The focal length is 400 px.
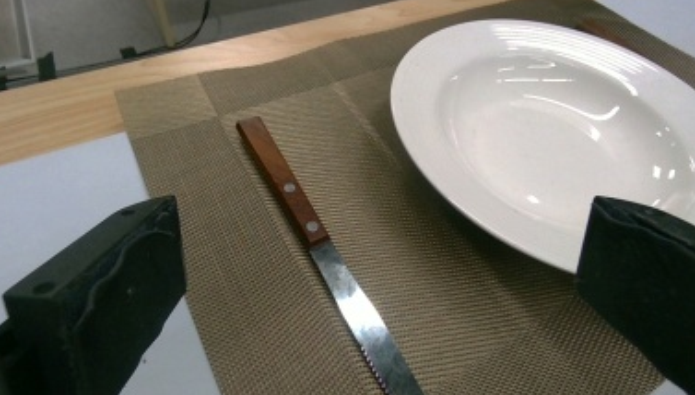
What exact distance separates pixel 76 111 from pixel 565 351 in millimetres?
327

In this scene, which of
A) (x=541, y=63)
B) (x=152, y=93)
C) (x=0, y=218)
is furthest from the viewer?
(x=541, y=63)

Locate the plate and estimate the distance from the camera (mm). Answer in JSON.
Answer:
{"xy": [555, 128], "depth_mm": 282}

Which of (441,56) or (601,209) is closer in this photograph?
(601,209)

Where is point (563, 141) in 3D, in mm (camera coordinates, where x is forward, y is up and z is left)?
(275, 38, -146)

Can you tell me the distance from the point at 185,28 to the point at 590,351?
1561 millimetres

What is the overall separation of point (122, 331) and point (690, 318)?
9.6 centimetres

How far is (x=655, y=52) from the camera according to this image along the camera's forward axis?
37.1cm

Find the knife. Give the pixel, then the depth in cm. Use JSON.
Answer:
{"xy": [330, 263], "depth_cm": 20.7}

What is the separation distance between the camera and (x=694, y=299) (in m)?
0.067

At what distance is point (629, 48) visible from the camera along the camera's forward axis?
1.219 feet

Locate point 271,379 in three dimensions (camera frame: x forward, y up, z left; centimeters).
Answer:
(17.2, -7.9, 3.3)

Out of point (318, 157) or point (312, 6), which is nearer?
point (318, 157)

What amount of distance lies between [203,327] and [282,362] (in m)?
0.040

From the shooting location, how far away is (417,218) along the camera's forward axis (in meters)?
0.232

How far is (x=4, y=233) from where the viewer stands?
19.9 cm

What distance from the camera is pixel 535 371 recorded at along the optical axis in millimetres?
187

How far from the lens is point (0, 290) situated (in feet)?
0.595

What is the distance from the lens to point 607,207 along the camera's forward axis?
0.082 m
